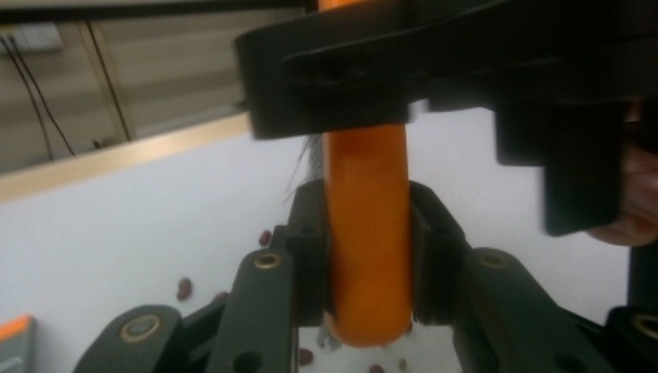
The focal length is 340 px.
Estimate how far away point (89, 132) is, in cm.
124.2
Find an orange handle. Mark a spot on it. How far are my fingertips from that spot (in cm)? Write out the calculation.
Where the fingertips would meet: at (357, 209), depth: about 11.4 cm
Orange handle: at (370, 233), depth: about 8.5 cm
Ahead = object depth - fingertip depth = 8.5 - 11.4 = -2.9 cm
Right of the fingertips: about 0.1 cm
Down from the fingertips: about 0.4 cm
Straight-line distance = sqrt(ahead^2 + right^2 + down^2) = sqrt((-2.9)^2 + 0.1^2 + 0.4^2) = 2.9 cm
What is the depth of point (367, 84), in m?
0.067
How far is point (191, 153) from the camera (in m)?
0.375
